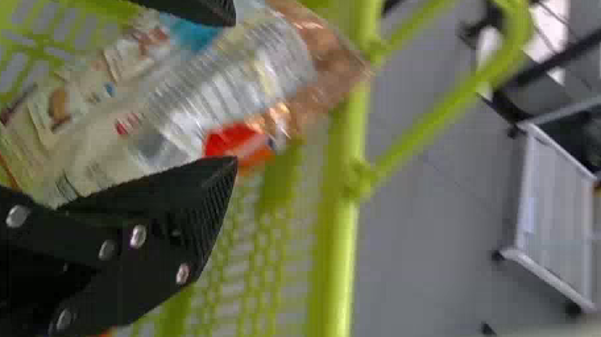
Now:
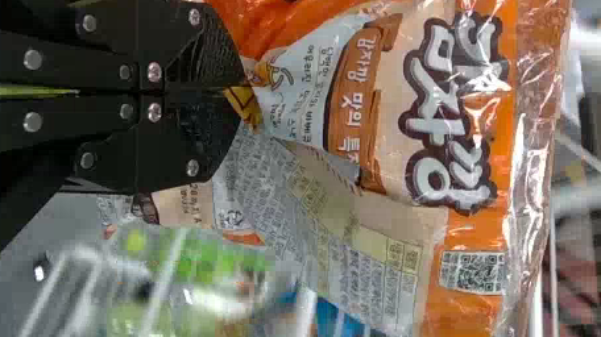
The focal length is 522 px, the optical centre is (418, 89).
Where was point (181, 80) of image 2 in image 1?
moved
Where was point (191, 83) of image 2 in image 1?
moved
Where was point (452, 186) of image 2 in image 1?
out of view
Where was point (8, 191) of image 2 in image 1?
on the gripper
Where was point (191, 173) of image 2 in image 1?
on the gripper
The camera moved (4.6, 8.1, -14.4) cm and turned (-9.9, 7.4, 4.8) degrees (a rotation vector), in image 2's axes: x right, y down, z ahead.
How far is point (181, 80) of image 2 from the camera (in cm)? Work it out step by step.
Same point in image 1: it moved, so can't triangulate
Depth by eye ≈ 15.0 cm
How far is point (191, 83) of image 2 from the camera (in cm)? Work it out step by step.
Same point in image 1: it moved, so can't triangulate
Depth by eye ≈ 15.3 cm
